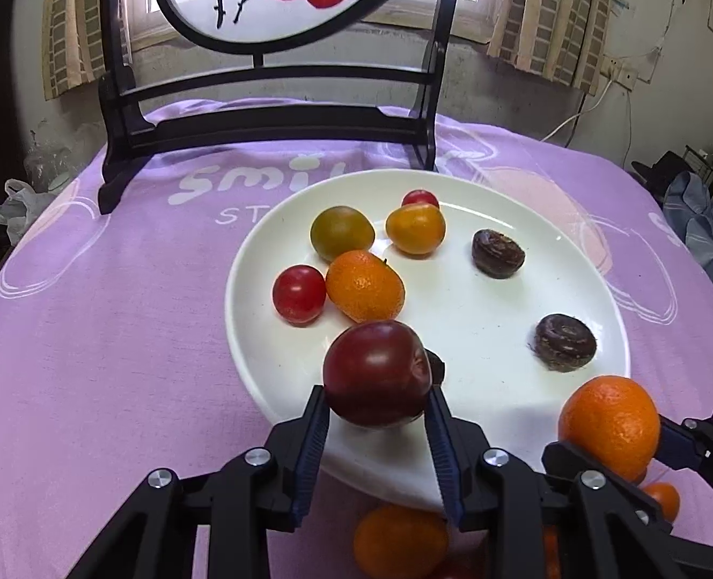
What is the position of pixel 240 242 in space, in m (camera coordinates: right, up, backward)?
(-0.087, 0.036, -0.235)

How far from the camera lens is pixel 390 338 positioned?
0.106m

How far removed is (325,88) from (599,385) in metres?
0.974

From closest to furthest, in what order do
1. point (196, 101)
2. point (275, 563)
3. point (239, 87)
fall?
point (275, 563) < point (196, 101) < point (239, 87)

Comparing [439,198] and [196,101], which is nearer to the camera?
[439,198]

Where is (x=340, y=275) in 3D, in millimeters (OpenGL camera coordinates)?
(-8, 7, -169)

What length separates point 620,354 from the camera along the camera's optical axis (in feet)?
0.518

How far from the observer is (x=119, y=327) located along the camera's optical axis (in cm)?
18.1

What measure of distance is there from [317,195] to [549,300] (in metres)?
0.192

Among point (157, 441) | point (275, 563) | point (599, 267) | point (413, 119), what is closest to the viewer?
point (275, 563)

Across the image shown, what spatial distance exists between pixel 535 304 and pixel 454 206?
108 millimetres

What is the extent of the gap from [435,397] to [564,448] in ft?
0.173

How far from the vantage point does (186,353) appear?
0.176 meters

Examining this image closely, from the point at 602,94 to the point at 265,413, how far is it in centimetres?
124.7

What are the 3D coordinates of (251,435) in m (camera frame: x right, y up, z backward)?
(-0.054, -0.073, -0.150)

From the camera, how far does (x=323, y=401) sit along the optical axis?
108 millimetres

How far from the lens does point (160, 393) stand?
15.7 cm

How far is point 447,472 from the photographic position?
7.6 centimetres

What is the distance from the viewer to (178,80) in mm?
254

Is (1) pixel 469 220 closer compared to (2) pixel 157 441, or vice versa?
(2) pixel 157 441

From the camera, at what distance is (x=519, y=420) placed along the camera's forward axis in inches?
6.17

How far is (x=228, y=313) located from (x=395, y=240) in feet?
0.408

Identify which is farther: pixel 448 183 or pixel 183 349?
pixel 448 183
